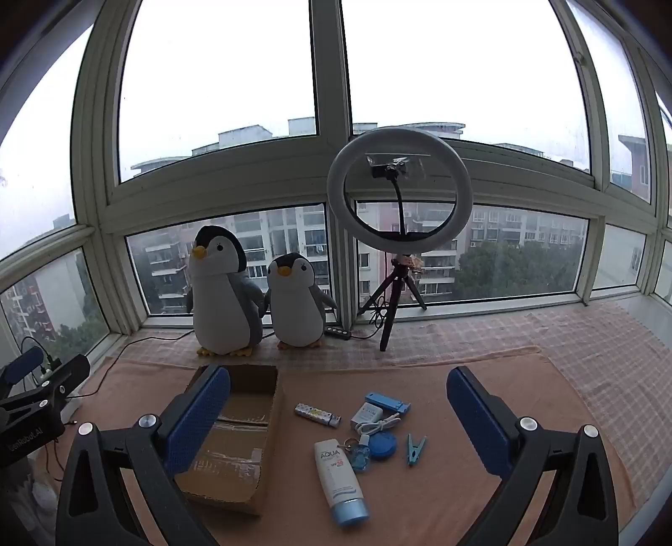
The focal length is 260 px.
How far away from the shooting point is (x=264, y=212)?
59.1 cm

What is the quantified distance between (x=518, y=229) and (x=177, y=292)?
1.036 meters

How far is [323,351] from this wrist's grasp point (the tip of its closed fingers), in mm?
465

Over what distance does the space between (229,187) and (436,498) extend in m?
0.681

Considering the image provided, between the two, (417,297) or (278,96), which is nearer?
(278,96)

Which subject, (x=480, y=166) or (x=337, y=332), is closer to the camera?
(x=480, y=166)

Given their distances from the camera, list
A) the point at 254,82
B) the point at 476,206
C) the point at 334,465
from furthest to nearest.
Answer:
the point at 476,206 → the point at 254,82 → the point at 334,465

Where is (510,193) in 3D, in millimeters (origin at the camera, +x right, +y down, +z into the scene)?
(421, -238, 494)

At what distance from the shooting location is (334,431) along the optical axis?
0.380m

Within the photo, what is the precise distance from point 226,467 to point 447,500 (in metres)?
0.324

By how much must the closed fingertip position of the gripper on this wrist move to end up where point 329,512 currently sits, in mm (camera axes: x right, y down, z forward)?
(-12, 255, 120)

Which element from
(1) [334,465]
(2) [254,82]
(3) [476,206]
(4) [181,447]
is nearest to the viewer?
(4) [181,447]

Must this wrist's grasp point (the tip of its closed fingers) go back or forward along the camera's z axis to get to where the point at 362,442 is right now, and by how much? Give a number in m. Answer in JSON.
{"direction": "forward", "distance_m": 0.207}

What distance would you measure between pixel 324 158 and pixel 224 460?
22.89 inches

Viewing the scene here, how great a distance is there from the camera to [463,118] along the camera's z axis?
0.477 meters

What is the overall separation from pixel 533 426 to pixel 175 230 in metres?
0.786

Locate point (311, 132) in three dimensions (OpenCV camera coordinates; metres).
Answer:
(-0.056, -0.347, 0.488)

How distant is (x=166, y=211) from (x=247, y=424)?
52.2cm

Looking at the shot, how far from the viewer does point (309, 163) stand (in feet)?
1.591

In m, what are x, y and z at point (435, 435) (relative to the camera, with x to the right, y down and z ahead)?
(0.158, 0.232, 0.350)

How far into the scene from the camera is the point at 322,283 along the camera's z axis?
0.669 metres

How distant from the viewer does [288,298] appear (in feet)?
1.808

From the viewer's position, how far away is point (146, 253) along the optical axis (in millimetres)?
634

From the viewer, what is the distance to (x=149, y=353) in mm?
572

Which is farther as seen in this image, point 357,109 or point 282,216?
point 282,216

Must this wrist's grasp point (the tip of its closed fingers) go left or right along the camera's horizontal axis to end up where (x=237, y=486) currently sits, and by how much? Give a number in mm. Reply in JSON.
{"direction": "left", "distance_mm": 145}

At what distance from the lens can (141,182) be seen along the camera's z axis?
48.7cm
